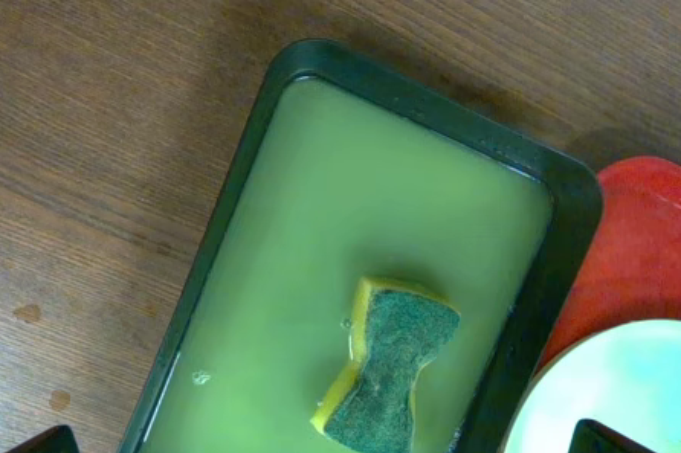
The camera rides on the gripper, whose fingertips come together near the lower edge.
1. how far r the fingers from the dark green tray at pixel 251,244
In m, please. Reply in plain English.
Measured from the fingertips, the dark green tray at pixel 251,244 is 0.193 m away.
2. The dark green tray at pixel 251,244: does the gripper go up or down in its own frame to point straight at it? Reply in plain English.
In the tool frame, pointing straight at the dark green tray at pixel 251,244 requires the gripper to move down.
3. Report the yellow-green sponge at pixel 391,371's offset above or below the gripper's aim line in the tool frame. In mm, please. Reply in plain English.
The up/down move of the end effector in its own frame that lines it up with the yellow-green sponge at pixel 391,371 is 92 mm down.
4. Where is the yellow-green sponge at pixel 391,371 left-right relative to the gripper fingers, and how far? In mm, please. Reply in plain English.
I need to move sideways to line up with the yellow-green sponge at pixel 391,371, and the move is 35 mm right.
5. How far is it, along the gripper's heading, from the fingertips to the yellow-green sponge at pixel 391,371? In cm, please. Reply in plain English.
The approach depth from the fingertips to the yellow-green sponge at pixel 391,371 is about 14.7 cm.
